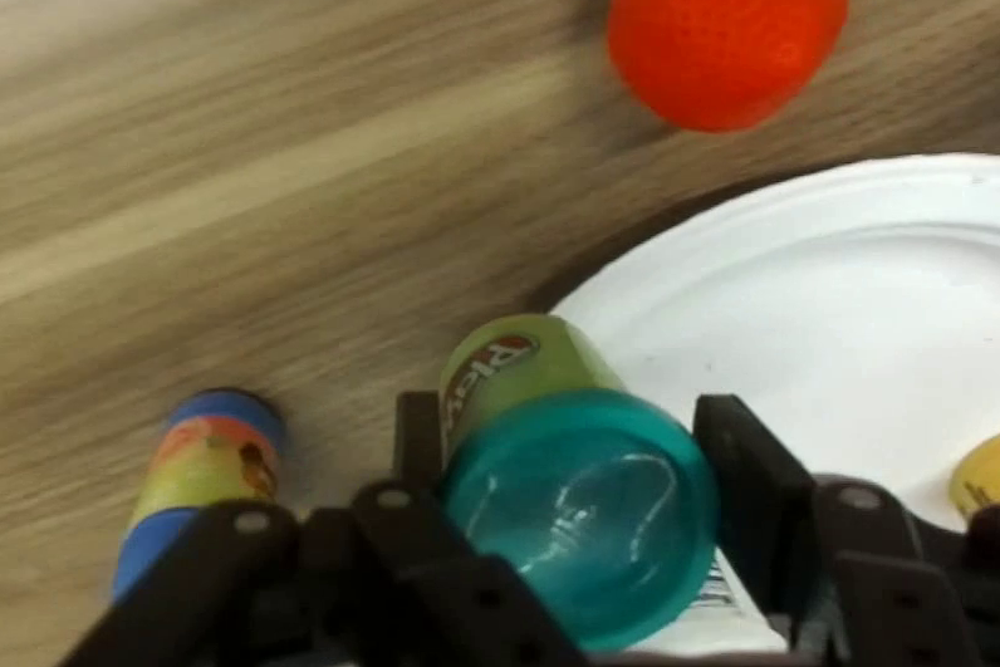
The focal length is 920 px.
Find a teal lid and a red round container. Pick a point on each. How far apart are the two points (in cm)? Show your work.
Teal lid: pixel (582, 513), depth ≈ 15.4 cm
Red round container: pixel (728, 10), depth ≈ 16.6 cm
Gap in the image plane ≈ 9.3 cm
Depth gap = 16.6 − 15.4 = 1.2 cm
Straight-line distance = √(gap in the image plane² + depth gap²) = √(9.3² + 1.2²) = 9.4 cm
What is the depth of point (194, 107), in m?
0.215
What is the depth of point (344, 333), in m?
0.245
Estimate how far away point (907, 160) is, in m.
0.203
